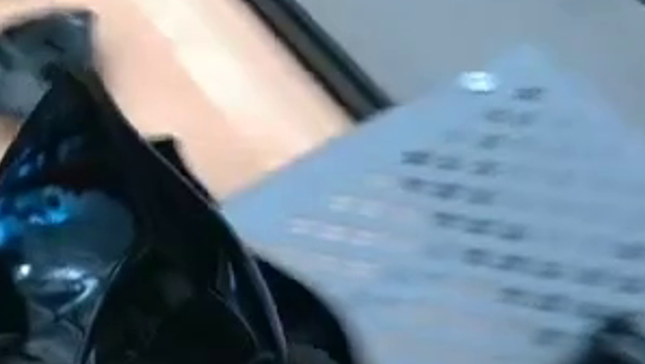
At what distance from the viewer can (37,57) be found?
1.491 ft

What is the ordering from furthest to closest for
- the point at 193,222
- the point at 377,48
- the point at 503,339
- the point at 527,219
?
1. the point at 377,48
2. the point at 527,219
3. the point at 503,339
4. the point at 193,222

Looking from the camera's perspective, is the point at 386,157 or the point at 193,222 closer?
the point at 193,222

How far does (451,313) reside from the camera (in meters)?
0.217

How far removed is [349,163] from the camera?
9.77 inches

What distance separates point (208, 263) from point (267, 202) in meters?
0.131

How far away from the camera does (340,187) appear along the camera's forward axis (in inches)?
9.54

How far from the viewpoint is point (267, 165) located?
1.424ft

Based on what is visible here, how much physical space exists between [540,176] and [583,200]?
0.015 m

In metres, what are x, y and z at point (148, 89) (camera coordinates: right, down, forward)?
(-0.118, -0.062, 0.470)

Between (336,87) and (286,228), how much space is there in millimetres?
235

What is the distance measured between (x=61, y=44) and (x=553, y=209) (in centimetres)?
34.7

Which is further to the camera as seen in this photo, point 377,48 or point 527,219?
point 377,48

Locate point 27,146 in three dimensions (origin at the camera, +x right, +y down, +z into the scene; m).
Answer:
(-0.052, -0.007, 0.119)

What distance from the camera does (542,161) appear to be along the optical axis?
0.813 feet

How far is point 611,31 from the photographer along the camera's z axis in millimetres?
1663

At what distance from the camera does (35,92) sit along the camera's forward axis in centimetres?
44.3

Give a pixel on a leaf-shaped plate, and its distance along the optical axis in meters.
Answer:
[100, 332], 0.112 meters
